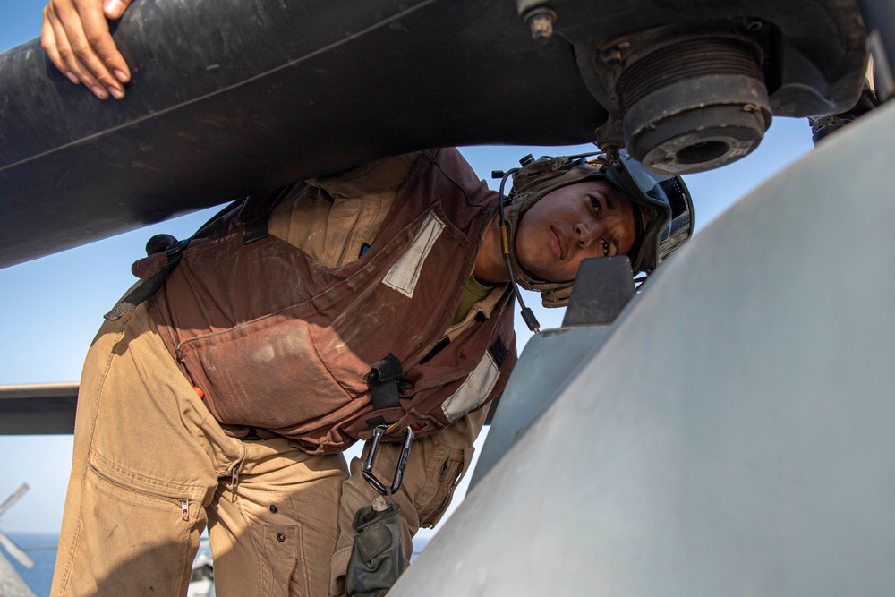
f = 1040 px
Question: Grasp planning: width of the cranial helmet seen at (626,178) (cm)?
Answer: Looks like 23 cm.

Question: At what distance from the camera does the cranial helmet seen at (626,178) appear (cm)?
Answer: Roughly 150 cm from the viewpoint.

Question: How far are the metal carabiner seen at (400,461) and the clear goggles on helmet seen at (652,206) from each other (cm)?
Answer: Close to 53 cm.

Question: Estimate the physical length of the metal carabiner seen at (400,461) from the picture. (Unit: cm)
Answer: Around 10 cm long.

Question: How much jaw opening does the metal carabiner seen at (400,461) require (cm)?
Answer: About 6 cm.

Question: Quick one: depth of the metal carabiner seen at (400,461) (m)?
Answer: Roughly 1.47 m from the viewpoint.

